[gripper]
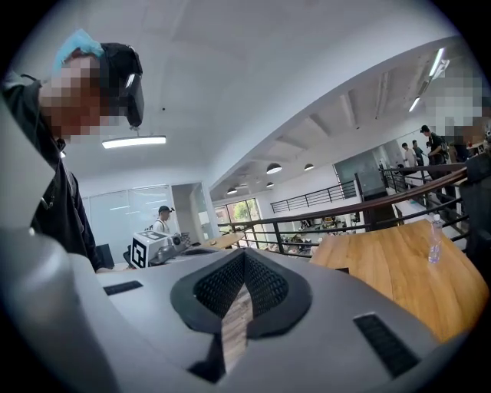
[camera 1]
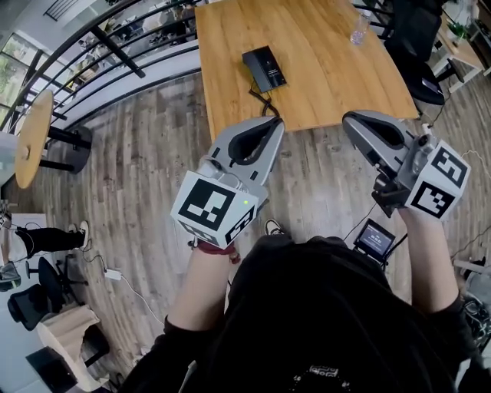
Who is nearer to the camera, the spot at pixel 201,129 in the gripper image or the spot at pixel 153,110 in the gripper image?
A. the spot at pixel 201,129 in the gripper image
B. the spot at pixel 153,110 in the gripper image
B.
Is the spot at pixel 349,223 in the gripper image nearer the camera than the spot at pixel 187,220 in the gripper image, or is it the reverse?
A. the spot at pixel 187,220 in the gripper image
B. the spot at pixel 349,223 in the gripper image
A.
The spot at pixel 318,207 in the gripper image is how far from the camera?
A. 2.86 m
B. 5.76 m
B.
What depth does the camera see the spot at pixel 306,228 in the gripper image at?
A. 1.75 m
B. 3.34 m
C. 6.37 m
C.
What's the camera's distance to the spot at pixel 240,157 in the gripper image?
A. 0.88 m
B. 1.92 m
B.
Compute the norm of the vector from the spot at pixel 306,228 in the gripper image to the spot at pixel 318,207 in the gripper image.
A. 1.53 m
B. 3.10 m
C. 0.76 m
A.
